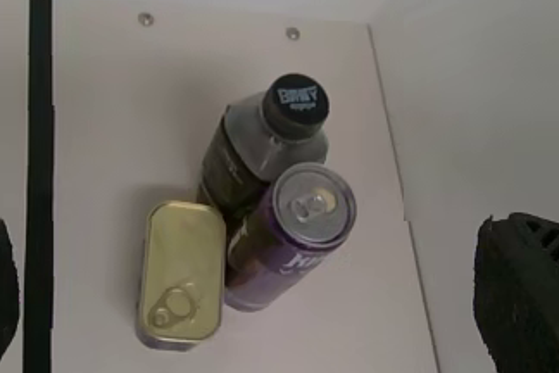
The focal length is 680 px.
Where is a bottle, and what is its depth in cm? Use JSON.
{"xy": [268, 132], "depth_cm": 43.2}
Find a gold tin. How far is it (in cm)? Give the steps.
Pixel: (183, 246)
Opposite edges: (177, 349), (187, 203)
Size in the image = sqrt((187 - 177)**2 + (349 - 203)**2) = 146 px
Actual size ~ 10.3 cm
Depth = focal length * actual size / size in the image = 680 * 10.3 / 146 = 48.0 cm
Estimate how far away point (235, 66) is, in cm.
61.7
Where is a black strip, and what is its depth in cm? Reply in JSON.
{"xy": [42, 114], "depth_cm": 53.6}
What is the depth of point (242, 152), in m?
0.443
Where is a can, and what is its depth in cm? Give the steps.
Pixel: (302, 220)
Opposite edges: (253, 210), (311, 268)
Size in the image = sqrt((311 - 253)**2 + (268 - 210)**2) = 82 px
Actual size ~ 5.0 cm
Depth = focal length * actual size / size in the image = 680 * 5.0 / 82 = 41.5 cm
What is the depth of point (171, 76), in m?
0.590
